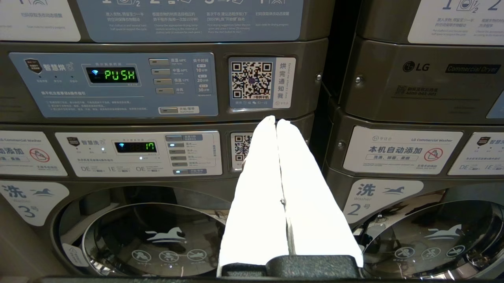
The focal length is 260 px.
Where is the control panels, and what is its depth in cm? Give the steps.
Location: (114, 84)
Edge pixels: (25, 85), (215, 85)
Span in the image = 215 - 25 = 190 px
Physical span ≈ 28.4 cm
Distance from the camera = focal length × physical span / span in the image = 260 × 28.4 / 190 = 38.9 cm
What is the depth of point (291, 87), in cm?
41.0
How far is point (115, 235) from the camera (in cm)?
65.5
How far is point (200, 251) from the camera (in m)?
0.701
